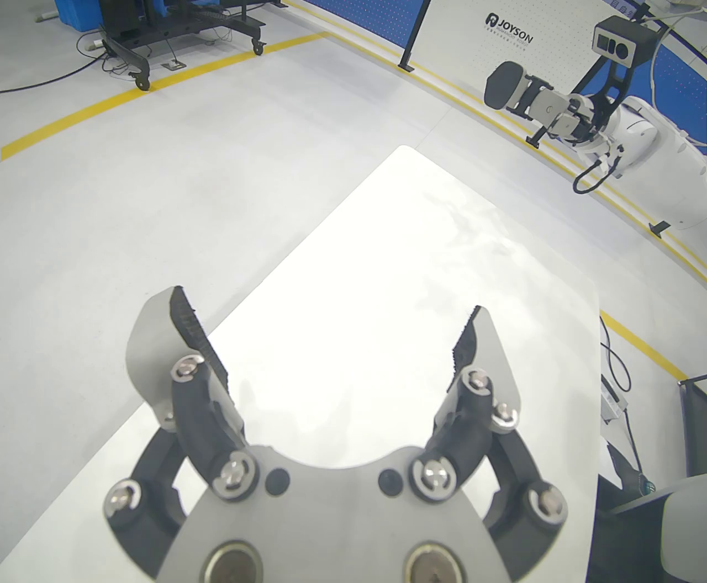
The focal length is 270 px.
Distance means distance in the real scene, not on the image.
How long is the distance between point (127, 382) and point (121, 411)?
0.279 feet

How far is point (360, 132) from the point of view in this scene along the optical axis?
1.75 metres

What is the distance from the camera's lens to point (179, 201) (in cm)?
113.3

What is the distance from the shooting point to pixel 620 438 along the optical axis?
1140mm

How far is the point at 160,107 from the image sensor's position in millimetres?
1385

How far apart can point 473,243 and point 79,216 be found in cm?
139.3

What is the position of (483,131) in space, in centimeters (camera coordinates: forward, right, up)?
(228.0, 129.7, 147.2)

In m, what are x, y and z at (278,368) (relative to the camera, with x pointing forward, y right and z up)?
(0.319, -0.072, -0.088)

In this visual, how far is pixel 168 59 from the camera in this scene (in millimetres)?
1621

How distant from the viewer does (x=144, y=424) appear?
0.26 metres

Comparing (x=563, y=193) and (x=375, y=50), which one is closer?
(x=563, y=193)

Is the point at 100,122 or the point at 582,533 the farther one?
the point at 100,122

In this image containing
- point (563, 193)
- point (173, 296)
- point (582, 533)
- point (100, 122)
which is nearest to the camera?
point (173, 296)

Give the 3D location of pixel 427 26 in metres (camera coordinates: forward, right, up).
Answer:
(2.193, 0.799, 2.402)

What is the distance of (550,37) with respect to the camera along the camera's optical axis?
1.81 meters

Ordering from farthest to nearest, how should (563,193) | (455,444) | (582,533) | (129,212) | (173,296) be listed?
(563,193), (129,212), (582,533), (173,296), (455,444)

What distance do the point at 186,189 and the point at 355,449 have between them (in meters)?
1.30

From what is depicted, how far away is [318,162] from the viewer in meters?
1.50

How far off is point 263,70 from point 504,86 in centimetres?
212.6

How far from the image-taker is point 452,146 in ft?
6.55

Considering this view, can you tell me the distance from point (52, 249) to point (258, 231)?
29.72 inches

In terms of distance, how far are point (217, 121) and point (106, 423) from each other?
1536 mm

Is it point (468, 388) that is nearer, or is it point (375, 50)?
point (468, 388)
